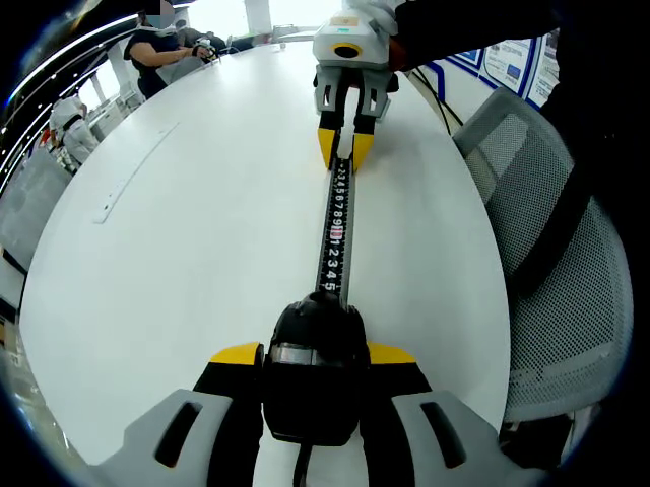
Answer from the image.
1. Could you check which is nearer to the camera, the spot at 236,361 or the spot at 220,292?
the spot at 236,361
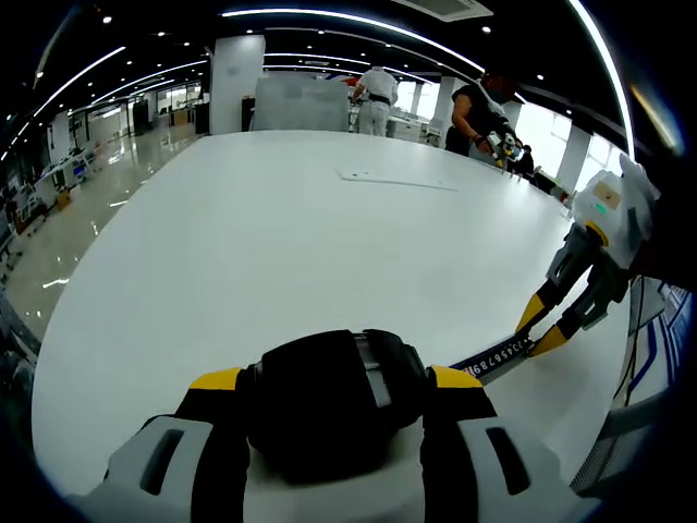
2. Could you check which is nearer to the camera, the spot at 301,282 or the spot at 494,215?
the spot at 301,282
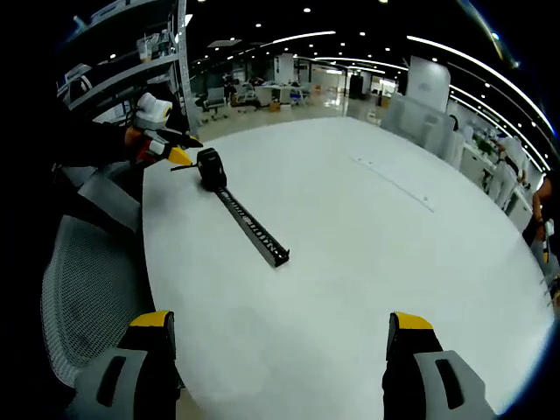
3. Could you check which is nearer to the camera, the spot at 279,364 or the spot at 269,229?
the spot at 279,364
